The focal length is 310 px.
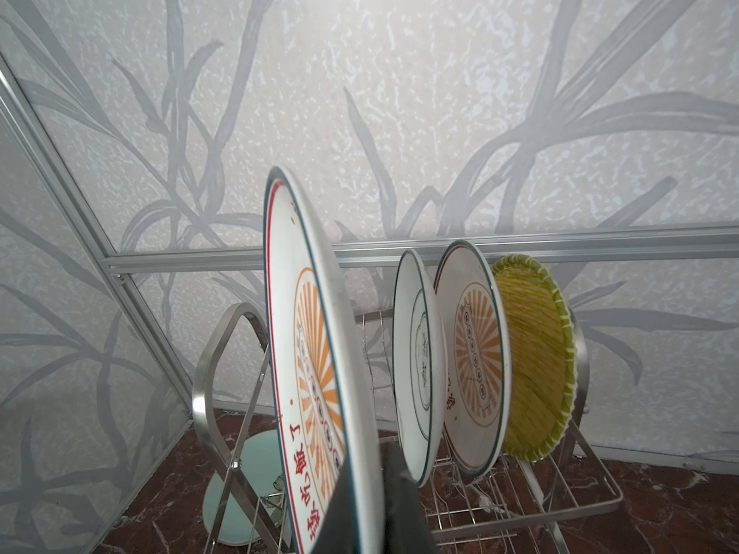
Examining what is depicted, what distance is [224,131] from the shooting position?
0.472 metres

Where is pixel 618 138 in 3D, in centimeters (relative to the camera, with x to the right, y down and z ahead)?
(28.4, -14.8, 35.7)

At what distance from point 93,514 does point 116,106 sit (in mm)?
736

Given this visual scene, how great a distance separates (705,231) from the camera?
35.3 cm

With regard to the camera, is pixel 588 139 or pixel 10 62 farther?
pixel 10 62

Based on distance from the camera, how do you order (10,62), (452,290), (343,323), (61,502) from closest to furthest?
1. (343,323)
2. (452,290)
3. (10,62)
4. (61,502)

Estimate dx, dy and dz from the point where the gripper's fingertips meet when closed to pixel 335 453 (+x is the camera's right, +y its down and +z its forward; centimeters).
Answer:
(-1.5, 2.4, 4.7)

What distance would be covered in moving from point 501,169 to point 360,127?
7.58 inches

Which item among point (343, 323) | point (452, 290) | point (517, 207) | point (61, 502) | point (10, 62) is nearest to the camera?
point (343, 323)

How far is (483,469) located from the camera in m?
0.234

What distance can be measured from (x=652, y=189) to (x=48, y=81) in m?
0.883

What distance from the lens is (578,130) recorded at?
363 mm

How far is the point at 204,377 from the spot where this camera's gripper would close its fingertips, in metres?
0.232

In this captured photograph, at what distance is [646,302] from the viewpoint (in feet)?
1.436

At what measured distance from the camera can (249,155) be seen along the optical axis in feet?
1.578

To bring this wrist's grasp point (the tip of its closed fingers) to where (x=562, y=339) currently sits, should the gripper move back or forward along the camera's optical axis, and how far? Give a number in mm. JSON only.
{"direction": "forward", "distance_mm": 143}

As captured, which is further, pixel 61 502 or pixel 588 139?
pixel 61 502

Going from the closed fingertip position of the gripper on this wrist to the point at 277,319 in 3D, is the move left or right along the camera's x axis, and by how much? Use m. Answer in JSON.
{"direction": "left", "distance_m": 0.060}

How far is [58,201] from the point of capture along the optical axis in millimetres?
580

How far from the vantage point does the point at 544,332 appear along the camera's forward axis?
0.269 meters

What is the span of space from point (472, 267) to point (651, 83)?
273mm

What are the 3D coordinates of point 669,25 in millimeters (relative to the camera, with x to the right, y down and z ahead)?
(291, -229, 305)

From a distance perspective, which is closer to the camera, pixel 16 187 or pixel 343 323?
pixel 343 323

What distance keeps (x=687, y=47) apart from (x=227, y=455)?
1.878 feet

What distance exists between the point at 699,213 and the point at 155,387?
41.00 inches

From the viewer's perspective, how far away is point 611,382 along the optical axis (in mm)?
512

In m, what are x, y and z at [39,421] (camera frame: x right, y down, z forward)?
(-0.590, 0.242, 0.556)
